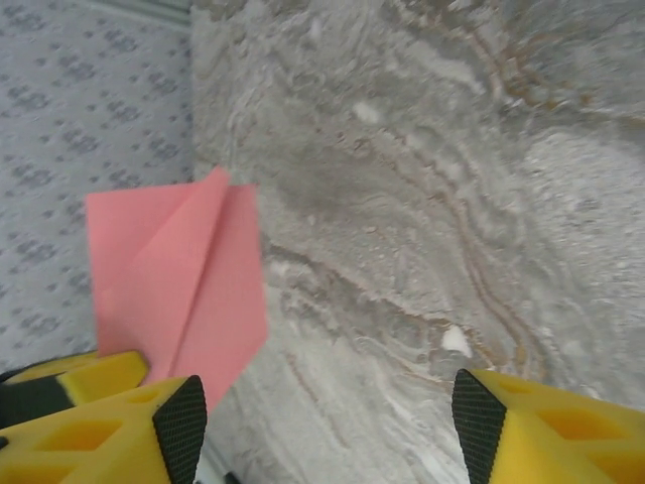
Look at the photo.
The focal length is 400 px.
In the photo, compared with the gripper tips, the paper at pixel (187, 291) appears higher.
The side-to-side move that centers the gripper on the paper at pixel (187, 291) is 78 mm left.
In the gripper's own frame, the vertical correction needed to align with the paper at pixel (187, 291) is 49 mm down.
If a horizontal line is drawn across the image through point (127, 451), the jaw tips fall above it.
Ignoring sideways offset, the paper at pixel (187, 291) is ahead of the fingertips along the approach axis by 122 mm.
